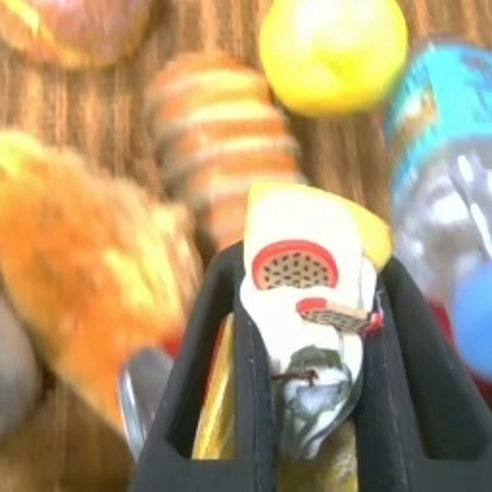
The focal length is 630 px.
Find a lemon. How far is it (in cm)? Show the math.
Location: (333, 31)
Edge pixels: (260, 43), (406, 43)
Size in the image = 406 − 260 = 146 px
Actual size ≈ 6.3 cm
Distance = focal length × actual size ÷ size in the image = 630 × 6.3 ÷ 146 = 27.2 cm
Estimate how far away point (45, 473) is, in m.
0.262
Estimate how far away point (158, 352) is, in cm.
18.4
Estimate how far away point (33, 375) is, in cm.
24.5
